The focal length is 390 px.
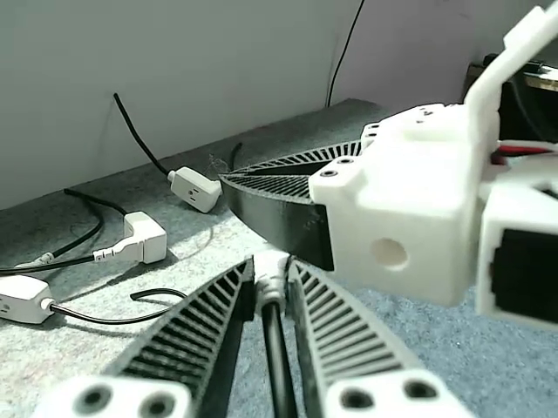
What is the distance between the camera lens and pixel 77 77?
0.421 metres

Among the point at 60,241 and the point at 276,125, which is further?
the point at 276,125

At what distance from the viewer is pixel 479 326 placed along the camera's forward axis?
1.010 feet

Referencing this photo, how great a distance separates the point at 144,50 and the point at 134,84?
0.041 metres

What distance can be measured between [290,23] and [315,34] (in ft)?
0.190

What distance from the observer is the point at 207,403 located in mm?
81

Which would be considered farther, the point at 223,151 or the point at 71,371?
the point at 223,151

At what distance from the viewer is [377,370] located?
3.16 inches

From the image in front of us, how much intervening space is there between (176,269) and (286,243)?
249 mm

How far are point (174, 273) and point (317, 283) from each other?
271mm

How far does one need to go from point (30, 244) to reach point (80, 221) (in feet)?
0.175

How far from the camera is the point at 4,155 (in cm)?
40.8

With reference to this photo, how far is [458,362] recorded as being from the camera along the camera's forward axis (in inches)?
10.97

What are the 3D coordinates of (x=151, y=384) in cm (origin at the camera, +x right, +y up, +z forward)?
(-2.4, -3.3, 7.5)

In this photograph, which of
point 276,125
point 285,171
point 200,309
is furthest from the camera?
point 276,125

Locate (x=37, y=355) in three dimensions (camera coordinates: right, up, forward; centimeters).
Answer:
(-17.1, -10.4, 27.9)

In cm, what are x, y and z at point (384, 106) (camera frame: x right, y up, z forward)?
(21.9, 21.3, 82.3)

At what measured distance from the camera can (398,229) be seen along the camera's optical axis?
0.112 m

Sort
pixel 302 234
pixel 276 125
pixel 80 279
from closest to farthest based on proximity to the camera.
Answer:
pixel 302 234 → pixel 80 279 → pixel 276 125

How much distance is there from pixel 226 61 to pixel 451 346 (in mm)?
433

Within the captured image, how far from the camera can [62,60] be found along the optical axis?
1.329 ft

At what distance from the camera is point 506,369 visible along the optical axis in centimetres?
27.4
